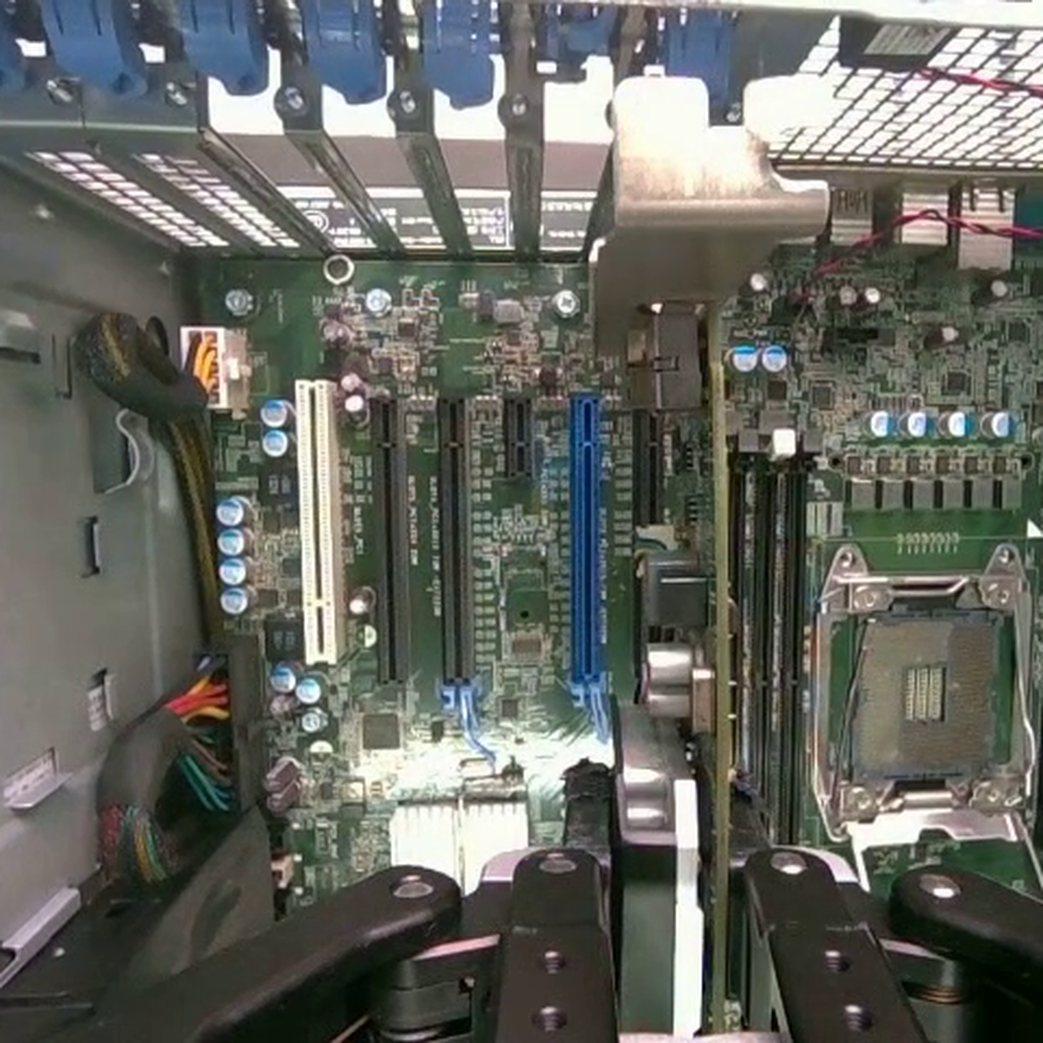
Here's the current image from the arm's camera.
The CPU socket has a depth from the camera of 29.1 cm.
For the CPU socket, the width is 7.7 cm.
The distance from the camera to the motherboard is 27.0 cm.
